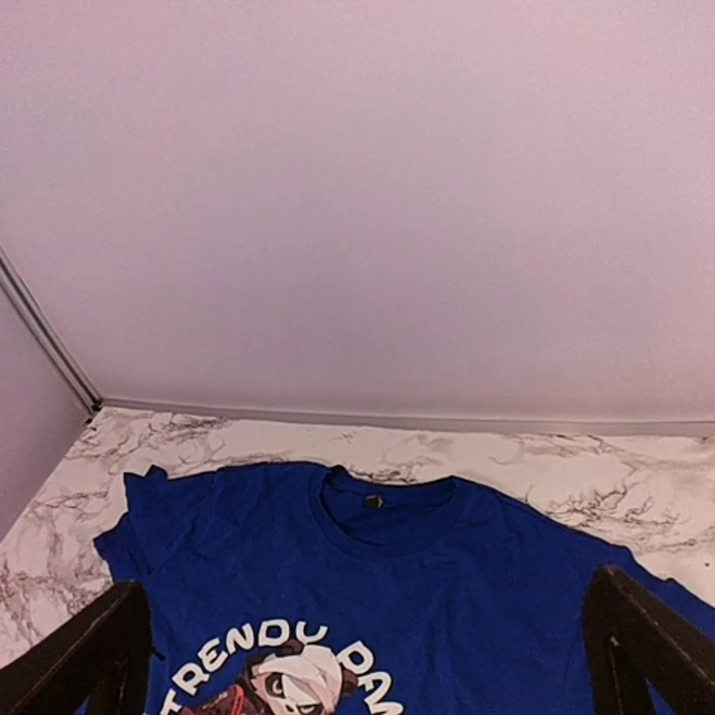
1. i need the depth for the blue cloth at pixel (315, 589)
Roughly is fine. Tell me briefly.
17 inches, roughly.
2. In this wrist-cam shot, is the blue cloth at pixel (315, 589) on the left or the right side of the fingers? Tell me briefly.
Hmm, left.
